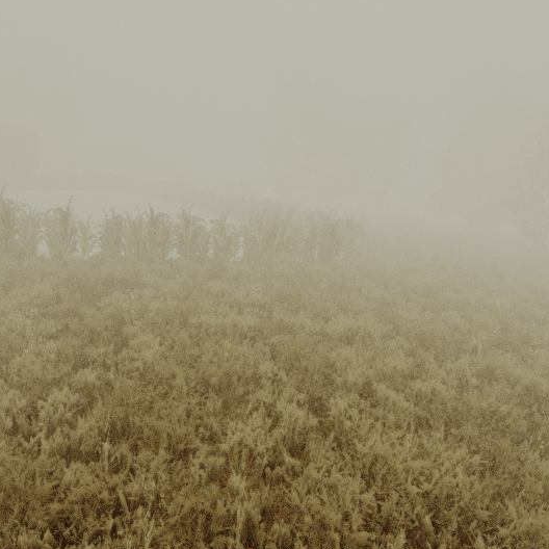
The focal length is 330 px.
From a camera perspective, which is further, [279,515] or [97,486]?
[279,515]

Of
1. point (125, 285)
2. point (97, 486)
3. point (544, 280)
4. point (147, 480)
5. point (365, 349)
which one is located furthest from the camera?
point (544, 280)

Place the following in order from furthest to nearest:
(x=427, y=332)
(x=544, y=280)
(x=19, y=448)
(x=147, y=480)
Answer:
(x=544, y=280), (x=427, y=332), (x=19, y=448), (x=147, y=480)

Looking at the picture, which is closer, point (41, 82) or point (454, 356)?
point (454, 356)

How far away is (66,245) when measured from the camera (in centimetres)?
952

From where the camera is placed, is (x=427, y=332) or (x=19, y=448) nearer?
(x=19, y=448)

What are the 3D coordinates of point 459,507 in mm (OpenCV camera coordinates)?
(1610, 2022, 3037)

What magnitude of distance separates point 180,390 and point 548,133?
29.1 metres

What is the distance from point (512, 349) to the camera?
264 inches

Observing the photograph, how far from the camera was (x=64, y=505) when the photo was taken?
2646mm

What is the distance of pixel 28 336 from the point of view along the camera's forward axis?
5242mm

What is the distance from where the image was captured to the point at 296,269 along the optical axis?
11.0 metres

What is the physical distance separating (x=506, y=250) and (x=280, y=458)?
2392 cm

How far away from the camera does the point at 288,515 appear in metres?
3.31

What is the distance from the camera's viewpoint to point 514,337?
22.0 ft

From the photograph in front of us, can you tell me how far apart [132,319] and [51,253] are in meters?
4.75

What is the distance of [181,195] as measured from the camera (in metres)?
31.8

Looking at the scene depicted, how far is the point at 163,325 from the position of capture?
5.56 metres

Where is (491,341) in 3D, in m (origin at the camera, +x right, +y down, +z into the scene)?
(4.56, 1.39, 7.09)
